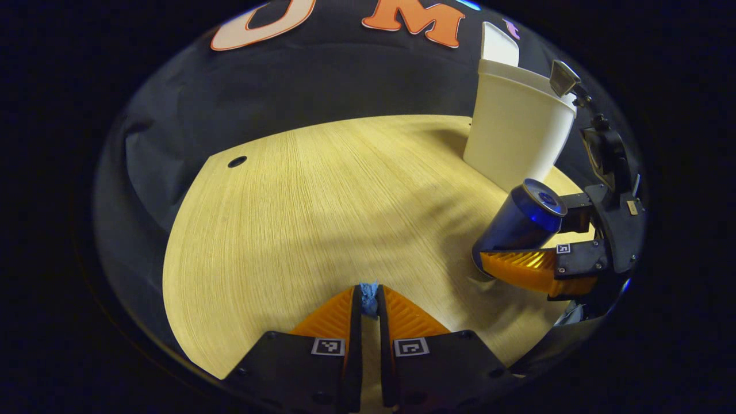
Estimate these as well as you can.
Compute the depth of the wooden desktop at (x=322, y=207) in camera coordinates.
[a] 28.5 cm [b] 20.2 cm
a
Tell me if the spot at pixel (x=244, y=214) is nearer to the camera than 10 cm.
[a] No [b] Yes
a
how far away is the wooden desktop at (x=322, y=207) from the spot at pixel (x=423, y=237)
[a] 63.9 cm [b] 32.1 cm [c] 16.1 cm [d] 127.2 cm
c
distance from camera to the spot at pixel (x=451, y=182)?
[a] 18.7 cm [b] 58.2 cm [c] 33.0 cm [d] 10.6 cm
c
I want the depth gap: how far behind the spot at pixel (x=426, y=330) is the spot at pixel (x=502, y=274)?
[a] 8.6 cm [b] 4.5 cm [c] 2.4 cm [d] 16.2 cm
b
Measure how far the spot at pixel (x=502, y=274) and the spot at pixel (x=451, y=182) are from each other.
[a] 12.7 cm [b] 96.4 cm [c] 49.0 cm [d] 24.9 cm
d
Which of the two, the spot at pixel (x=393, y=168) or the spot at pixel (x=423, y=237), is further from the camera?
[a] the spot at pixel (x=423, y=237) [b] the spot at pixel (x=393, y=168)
b
